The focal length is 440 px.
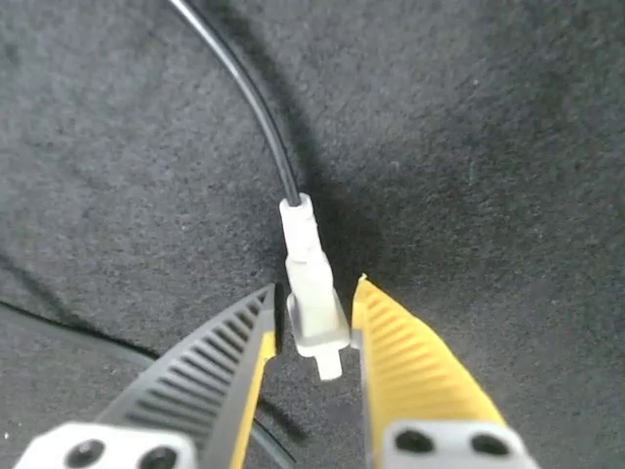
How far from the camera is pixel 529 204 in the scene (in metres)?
0.115

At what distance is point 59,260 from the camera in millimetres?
123

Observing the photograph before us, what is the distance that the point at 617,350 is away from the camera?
145mm

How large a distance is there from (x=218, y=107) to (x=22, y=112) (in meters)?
0.044

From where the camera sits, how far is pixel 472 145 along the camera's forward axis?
0.106 m

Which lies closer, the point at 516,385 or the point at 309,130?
the point at 309,130

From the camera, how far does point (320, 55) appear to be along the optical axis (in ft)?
0.310

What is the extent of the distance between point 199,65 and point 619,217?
11.2cm

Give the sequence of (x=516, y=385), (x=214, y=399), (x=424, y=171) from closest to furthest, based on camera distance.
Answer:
(x=214, y=399), (x=424, y=171), (x=516, y=385)

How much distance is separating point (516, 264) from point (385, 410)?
6.6cm

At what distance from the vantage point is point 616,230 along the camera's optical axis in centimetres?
11.9

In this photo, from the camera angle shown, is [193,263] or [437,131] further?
[193,263]

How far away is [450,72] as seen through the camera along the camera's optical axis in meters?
0.097

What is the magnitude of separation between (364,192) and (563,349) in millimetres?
90

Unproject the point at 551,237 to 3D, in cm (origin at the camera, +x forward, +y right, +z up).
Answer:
(12.0, 6.7, -0.2)

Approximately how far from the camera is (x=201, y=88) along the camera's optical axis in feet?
0.322

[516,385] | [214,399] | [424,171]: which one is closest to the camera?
[214,399]

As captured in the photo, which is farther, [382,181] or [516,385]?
[516,385]

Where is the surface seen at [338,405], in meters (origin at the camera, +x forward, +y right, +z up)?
(0.158, 0.013, -0.063)

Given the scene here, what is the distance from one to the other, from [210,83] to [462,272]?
3.32 inches

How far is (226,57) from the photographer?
0.090 m

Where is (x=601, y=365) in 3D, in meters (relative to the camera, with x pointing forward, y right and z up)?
(0.149, 0.100, -0.046)

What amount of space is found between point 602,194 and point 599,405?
9.3cm
